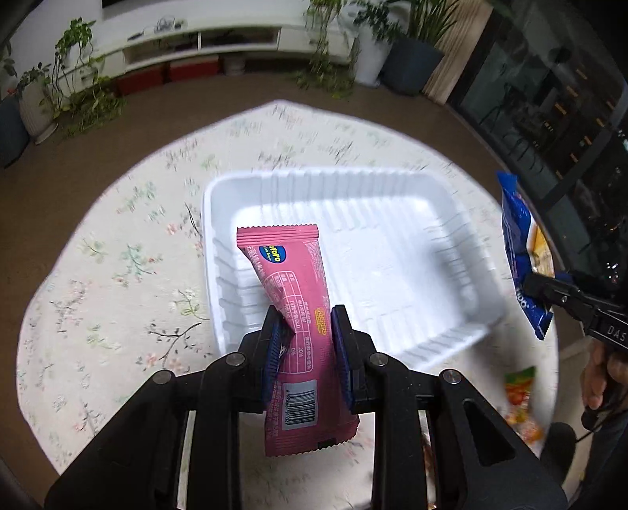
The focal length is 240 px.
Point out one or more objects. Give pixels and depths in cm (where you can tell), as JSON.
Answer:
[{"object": "empty white ribbed tray", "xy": [444, 219], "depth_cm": 29.6}, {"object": "floral cloth", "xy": [117, 255], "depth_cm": 18.8}, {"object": "blue pack", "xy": [523, 255]}, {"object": "pink snack bar", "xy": [292, 298], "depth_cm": 10.9}]

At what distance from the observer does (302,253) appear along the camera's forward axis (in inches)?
4.90

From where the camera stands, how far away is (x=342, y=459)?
15.3cm

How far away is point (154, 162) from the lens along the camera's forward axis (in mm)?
252

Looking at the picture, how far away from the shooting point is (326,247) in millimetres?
246

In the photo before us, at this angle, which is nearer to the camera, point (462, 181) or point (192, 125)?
point (462, 181)

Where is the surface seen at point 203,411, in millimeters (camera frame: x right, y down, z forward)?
(-29, 42, 50)

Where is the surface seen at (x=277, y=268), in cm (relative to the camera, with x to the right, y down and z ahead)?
(-1.7, 0.6, 11.5)

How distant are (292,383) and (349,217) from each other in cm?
20.9

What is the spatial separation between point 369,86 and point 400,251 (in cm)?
217.5

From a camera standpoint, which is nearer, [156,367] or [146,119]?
[156,367]

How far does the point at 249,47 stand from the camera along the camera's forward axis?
45.72 inches

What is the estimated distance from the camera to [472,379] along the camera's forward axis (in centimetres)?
20.7

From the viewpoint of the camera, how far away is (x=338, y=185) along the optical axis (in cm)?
26.5

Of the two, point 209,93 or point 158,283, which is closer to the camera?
point 158,283

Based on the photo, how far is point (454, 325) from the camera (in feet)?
0.76

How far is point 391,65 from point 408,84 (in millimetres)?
246

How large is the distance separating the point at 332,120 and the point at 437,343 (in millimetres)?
363
